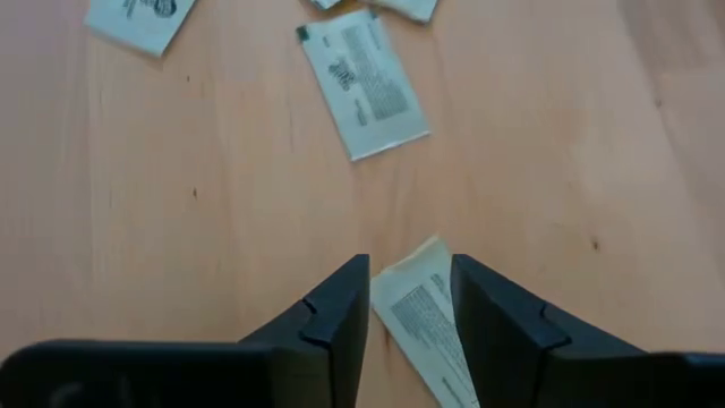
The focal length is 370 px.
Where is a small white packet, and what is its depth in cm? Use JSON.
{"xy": [368, 92], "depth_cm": 14.7}
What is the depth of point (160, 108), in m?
0.137
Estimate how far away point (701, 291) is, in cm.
14.2
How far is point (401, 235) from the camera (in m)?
0.135
